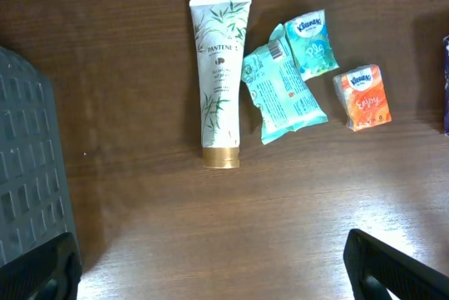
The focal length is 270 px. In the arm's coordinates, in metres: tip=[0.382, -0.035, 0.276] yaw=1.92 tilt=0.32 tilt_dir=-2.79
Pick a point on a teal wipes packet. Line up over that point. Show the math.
Teal wipes packet: at (283, 99)
Going straight down, the gripper lands at: (213, 152)
Offset right in the image ~ 0.085 m
Offset up in the image ~ 0.064 m
Image right, in the arm's axes = (cos(yaw), sin(yaw)) = (cos(1.92), sin(1.92)) = (-0.342, 0.940)
Image up, in the arm's axes = (-sin(yaw), cos(yaw)) = (-0.940, -0.342)
Move = offset right * image right + offset up * image up = 0.085 * (-0.342, 0.940) + 0.064 * (-0.940, -0.342) = (-0.089, 0.058) m
Target = tip + move = (0.382, -0.035) + (-0.089, 0.058) = (0.293, 0.023) m
Distance to move = sqrt((-0.089)**2 + 0.058**2) = 0.106 m
Lined up already (within 0.02 m)? 0.106 >= 0.02, so no
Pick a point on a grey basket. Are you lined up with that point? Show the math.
Grey basket: at (8, 202)
Going straight down, the gripper lands at: (213, 152)
Offset right in the image ~ -0.185 m
Offset up in the image ~ -0.036 m
Image right, in the arm's axes = (cos(yaw), sin(yaw)) = (cos(1.92), sin(1.92)) = (-0.342, 0.940)
Image up, in the arm's axes = (-sin(yaw), cos(yaw)) = (-0.940, -0.342)
Move = offset right * image right + offset up * image up = -0.185 * (-0.342, 0.940) + (-0.036) * (-0.940, -0.342) = (0.097, -0.162) m
Target = tip + move = (0.382, -0.035) + (0.097, -0.162) = (0.479, -0.197) m
Distance to move = sqrt(0.097**2 + (-0.162)**2) = 0.189 m
Lined up (within 0.02 m)? 0.189 >= 0.02, so no
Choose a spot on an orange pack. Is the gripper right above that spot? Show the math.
Orange pack: at (359, 87)
Going straight down, the gripper lands at: (213, 152)
Offset right in the image ~ 0.182 m
Offset up in the image ~ 0.079 m
Image right, in the arm's axes = (cos(yaw), sin(yaw)) = (cos(1.92), sin(1.92)) = (-0.342, 0.940)
Image up, in the arm's axes = (-sin(yaw), cos(yaw)) = (-0.940, -0.342)
Move = offset right * image right + offset up * image up = 0.182 * (-0.342, 0.940) + 0.079 * (-0.940, -0.342) = (-0.137, 0.144) m
Target = tip + move = (0.382, -0.035) + (-0.137, 0.144) = (0.245, 0.109) m
Distance to move = sqrt((-0.137)**2 + 0.144**2) = 0.199 m
Lined up (within 0.02 m)? 0.199 >= 0.02, so no
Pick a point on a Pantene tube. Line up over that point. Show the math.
Pantene tube: at (219, 15)
Going straight down, the gripper lands at: (213, 152)
Offset right in the image ~ 0.005 m
Offset up in the image ~ 0.164 m
Image right, in the arm's axes = (cos(yaw), sin(yaw)) = (cos(1.92), sin(1.92)) = (-0.342, 0.940)
Image up, in the arm's axes = (-sin(yaw), cos(yaw)) = (-0.940, -0.342)
Move = offset right * image right + offset up * image up = 0.005 * (-0.342, 0.940) + 0.164 * (-0.940, -0.342) = (-0.156, -0.051) m
Target = tip + move = (0.382, -0.035) + (-0.156, -0.051) = (0.226, -0.086) m
Distance to move = sqrt((-0.156)**2 + (-0.051)**2) = 0.164 m
Lined up already (within 0.02 m)? 0.164 >= 0.02, so no
